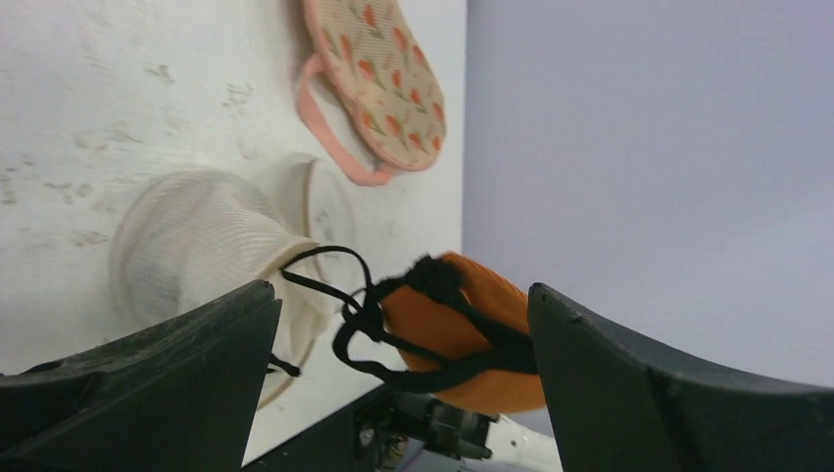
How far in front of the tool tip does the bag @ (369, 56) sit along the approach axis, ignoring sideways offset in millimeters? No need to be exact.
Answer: ~392 millimeters
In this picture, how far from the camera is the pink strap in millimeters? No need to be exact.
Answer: ~540 millimeters
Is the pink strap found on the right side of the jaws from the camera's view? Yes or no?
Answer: no
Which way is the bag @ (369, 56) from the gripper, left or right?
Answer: left
